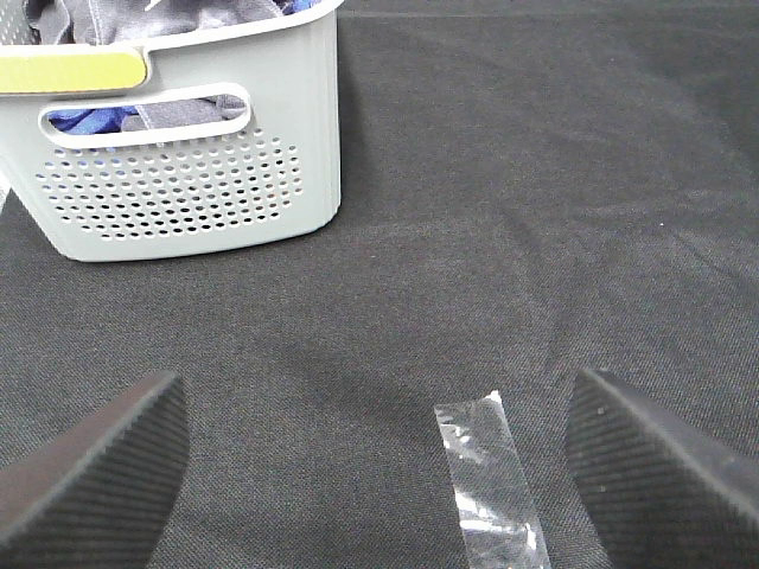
### Determine whether the towel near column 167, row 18 is within 720 mm of the end-effector fingertips. Write 1 for yes and 0 for no.
1

### How far apart sideways are the gripper tips and the yellow-green label, and in what direction? Reply in plain English.
The off-center distance of the yellow-green label from the gripper centerline is 158 mm to the left.

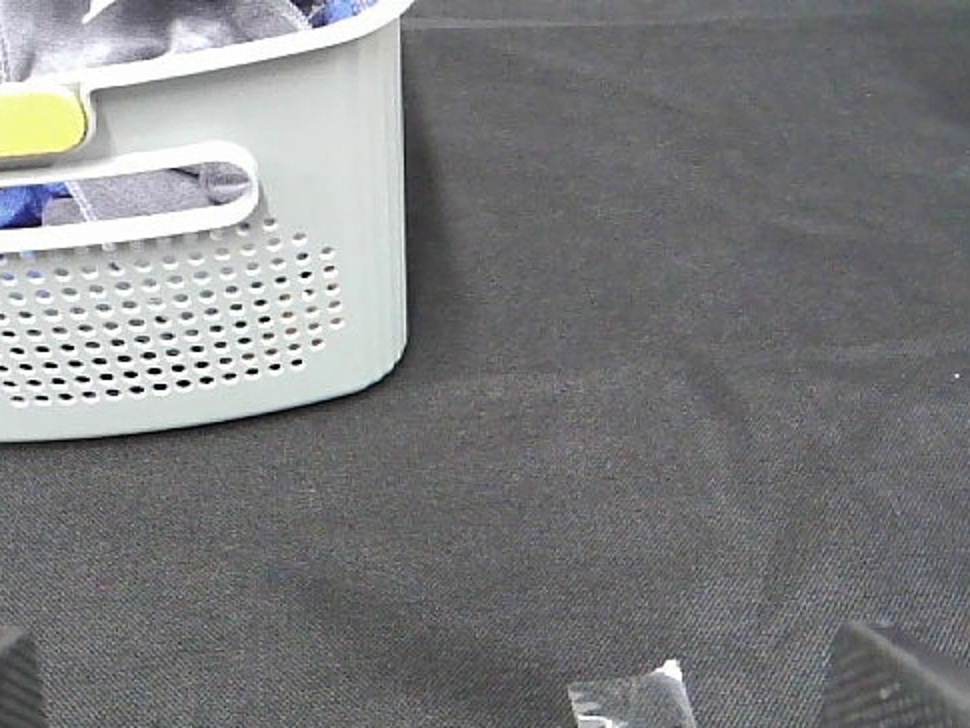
### Determine whether the basket near column 161, row 299 is within 200 mm of the end-effector fingertips. Write 1 for yes and 0 for no.
0

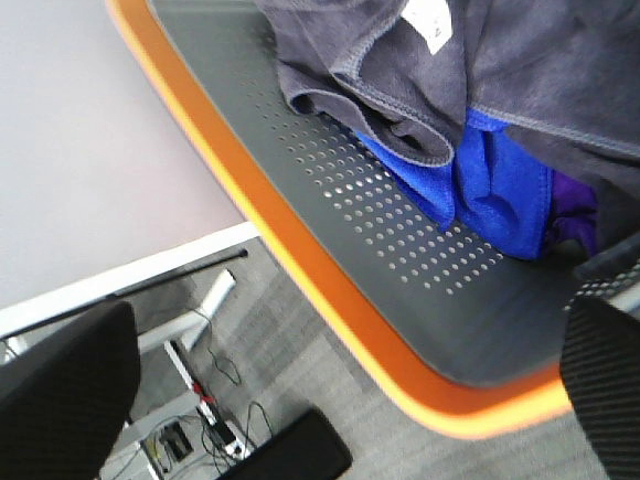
### Determine whether the towel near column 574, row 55 is within 530 mm of the end-effector fingertips. Write 1 for yes and 0 for no.
1

